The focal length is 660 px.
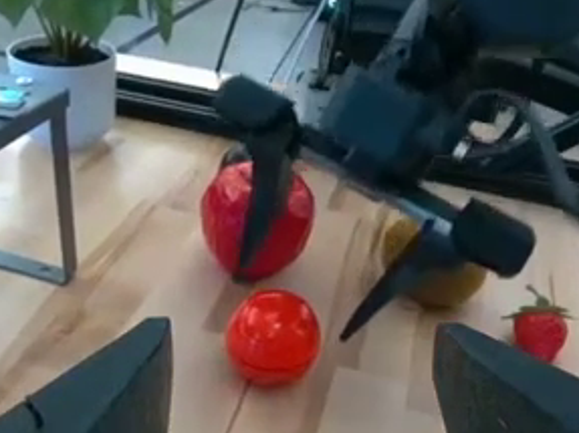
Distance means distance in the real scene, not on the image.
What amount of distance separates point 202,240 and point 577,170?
0.384m

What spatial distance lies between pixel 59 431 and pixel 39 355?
33.4cm

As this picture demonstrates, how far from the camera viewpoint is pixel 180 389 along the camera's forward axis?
1.192 ft

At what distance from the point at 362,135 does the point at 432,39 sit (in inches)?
2.63

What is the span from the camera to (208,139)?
25.48 inches

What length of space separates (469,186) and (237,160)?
0.764 ft

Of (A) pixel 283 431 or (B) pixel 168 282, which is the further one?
(B) pixel 168 282

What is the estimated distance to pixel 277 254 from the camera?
17.58 inches

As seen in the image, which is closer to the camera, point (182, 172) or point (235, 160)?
point (235, 160)

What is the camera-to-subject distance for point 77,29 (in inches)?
18.56

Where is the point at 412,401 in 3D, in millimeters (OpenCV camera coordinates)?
(70, 108, 380)

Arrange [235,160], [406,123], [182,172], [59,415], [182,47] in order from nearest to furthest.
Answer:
1. [59,415]
2. [406,123]
3. [235,160]
4. [182,172]
5. [182,47]

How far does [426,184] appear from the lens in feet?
2.037

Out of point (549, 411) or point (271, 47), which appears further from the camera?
point (271, 47)

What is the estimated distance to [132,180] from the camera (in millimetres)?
561

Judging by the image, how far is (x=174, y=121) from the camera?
66.6 cm

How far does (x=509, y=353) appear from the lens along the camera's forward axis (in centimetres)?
9.3

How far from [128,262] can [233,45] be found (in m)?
3.241

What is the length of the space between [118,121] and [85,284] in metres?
0.272

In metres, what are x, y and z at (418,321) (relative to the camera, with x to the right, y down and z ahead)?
(0.086, 0.071, 0.444)

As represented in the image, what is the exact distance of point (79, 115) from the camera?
57.2 cm

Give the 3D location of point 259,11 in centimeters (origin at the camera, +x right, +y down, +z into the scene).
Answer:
(-20.0, -130.2, 417.2)

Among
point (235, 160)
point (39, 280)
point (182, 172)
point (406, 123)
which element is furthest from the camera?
point (182, 172)
